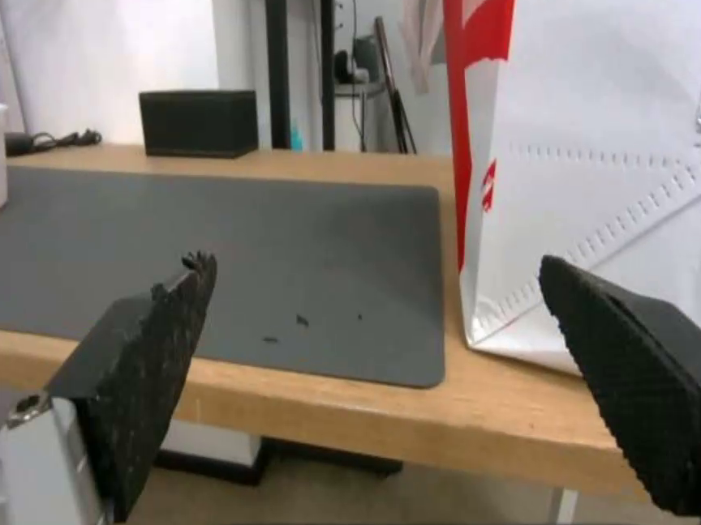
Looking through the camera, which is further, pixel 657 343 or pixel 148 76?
pixel 148 76

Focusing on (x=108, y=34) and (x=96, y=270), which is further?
(x=108, y=34)

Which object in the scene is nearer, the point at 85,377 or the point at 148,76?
the point at 85,377

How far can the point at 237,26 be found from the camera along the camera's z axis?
37.12 inches

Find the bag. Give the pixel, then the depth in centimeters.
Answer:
[608,164], 20.0 centimeters

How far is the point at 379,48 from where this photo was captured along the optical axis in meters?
2.693

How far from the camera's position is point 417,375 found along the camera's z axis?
25.0 centimetres

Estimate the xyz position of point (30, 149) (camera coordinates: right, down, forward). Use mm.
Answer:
(-691, -183, 846)

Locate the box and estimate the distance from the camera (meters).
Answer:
(199,122), 0.780 meters

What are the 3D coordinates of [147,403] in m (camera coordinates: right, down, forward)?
(-0.045, 0.023, 0.086)

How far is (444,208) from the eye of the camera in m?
0.531

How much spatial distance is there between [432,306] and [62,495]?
28.0 cm

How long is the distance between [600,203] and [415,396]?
5.05 inches

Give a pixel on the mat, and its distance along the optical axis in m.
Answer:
(283, 245), 0.424 m

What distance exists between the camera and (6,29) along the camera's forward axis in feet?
3.082

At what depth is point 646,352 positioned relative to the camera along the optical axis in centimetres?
8.3

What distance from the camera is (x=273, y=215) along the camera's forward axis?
19.88 inches

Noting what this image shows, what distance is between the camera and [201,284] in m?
0.117

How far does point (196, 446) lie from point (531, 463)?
1.189m

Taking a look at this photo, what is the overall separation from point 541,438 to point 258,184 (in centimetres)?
51.6
